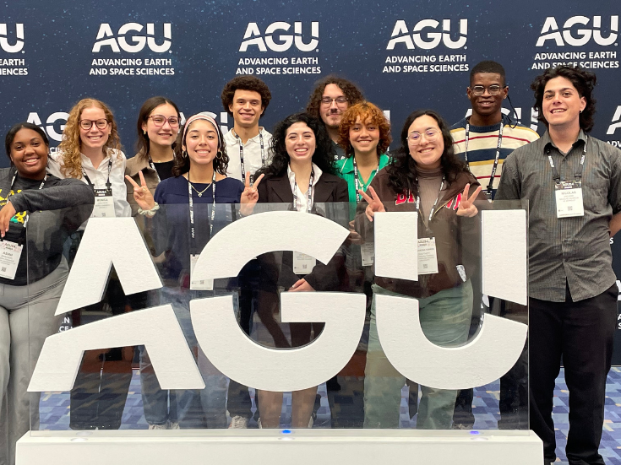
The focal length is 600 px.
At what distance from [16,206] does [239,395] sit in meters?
1.20

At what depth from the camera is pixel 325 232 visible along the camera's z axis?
1934 millimetres

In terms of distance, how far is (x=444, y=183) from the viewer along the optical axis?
7.37 feet

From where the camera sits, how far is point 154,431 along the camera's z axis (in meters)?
1.97

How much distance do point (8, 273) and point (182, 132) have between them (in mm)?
968

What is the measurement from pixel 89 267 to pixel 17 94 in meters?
2.72

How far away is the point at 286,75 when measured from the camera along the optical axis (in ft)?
13.6

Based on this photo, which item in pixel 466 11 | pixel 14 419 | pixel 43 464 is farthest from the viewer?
pixel 466 11

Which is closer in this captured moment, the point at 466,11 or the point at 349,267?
the point at 349,267

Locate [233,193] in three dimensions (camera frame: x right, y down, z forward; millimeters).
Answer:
(-337, -170, 2618)

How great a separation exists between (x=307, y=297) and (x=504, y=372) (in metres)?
0.69

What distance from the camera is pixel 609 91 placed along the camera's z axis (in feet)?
13.7

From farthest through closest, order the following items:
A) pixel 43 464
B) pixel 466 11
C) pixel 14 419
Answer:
1. pixel 466 11
2. pixel 14 419
3. pixel 43 464

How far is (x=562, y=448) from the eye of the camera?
9.51ft

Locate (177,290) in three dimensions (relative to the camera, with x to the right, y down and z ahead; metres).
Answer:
(-0.43, 0.19, 1.95)

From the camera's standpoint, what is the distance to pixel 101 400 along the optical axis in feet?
6.42

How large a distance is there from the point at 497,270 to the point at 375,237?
0.40 metres

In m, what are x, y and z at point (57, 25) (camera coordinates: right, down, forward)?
(-1.72, -1.41, 4.00)

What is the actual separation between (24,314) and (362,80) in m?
2.68

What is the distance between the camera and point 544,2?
161 inches

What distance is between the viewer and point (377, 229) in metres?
1.95

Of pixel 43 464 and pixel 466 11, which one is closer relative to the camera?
pixel 43 464

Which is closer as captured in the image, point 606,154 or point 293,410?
point 293,410
